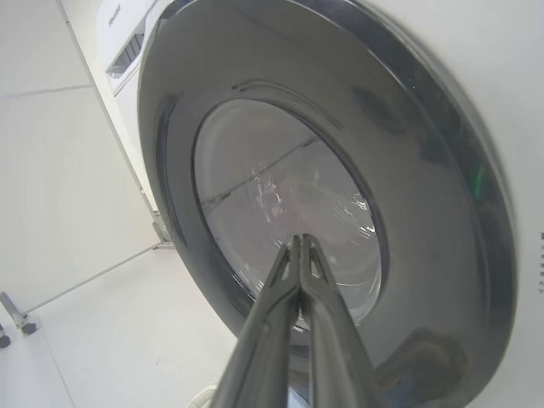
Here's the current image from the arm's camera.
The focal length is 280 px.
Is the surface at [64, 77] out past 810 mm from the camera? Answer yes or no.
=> yes
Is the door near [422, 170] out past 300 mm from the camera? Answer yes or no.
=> no
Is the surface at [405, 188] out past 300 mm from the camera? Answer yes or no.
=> no
